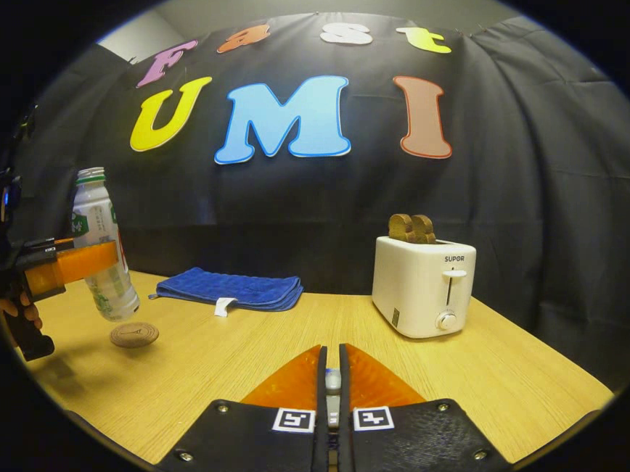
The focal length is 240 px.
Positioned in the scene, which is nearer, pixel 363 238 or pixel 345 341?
pixel 345 341

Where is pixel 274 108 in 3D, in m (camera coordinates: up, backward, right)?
(0.378, -0.516, -0.108)

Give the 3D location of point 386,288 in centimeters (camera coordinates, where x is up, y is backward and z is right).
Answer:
(-10.2, -37.7, 12.3)

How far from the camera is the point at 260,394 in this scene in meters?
0.079

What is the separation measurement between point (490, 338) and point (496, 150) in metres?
0.515

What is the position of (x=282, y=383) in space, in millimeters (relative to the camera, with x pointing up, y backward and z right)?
(-80, -90, -17)

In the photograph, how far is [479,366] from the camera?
188 mm

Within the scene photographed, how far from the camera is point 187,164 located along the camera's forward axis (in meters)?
0.540

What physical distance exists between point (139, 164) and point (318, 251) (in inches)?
25.21

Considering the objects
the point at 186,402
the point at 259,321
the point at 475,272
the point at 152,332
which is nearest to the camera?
the point at 186,402

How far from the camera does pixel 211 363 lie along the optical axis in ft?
0.722

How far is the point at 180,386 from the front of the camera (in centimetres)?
16.4

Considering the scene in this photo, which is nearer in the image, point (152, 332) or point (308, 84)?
point (152, 332)

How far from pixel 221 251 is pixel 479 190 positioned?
26.60 inches

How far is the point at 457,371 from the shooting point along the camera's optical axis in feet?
0.625

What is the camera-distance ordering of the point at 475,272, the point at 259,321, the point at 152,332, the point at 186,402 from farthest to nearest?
the point at 475,272
the point at 259,321
the point at 152,332
the point at 186,402

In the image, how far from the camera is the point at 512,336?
0.772 feet

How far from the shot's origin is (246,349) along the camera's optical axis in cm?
26.5

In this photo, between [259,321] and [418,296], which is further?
[259,321]

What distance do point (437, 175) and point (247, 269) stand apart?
531mm

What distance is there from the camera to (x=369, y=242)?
1.686 feet

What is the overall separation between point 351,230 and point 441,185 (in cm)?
25.5

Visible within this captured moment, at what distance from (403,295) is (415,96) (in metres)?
0.577
